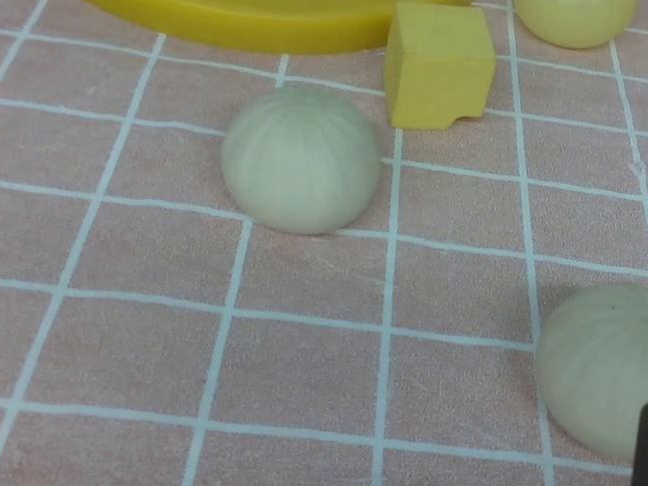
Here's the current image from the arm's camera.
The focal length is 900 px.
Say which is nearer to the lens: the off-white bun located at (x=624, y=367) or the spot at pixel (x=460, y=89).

Comparing how far the off-white bun located at (x=624, y=367) and the spot at pixel (x=460, y=89) are from the camera, the nearer is the off-white bun located at (x=624, y=367).

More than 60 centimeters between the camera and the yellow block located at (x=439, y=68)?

No.

